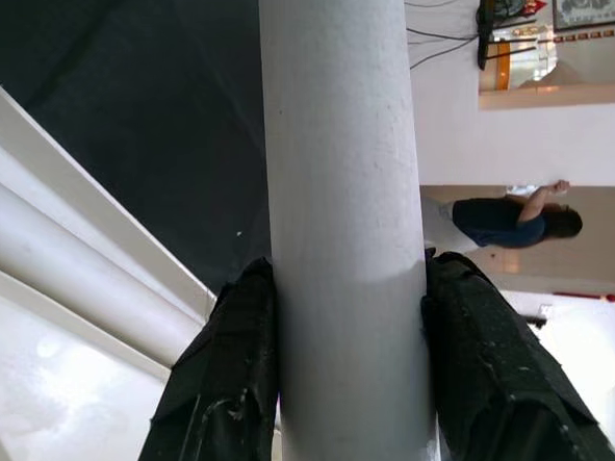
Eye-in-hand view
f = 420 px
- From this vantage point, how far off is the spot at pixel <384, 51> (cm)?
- 8.0 cm
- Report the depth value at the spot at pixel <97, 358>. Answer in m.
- 0.195 m
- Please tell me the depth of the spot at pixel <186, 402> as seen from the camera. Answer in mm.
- 61 mm
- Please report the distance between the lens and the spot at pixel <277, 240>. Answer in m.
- 0.086 m
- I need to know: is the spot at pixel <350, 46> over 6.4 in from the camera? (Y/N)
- N
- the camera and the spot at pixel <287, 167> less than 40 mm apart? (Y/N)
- N
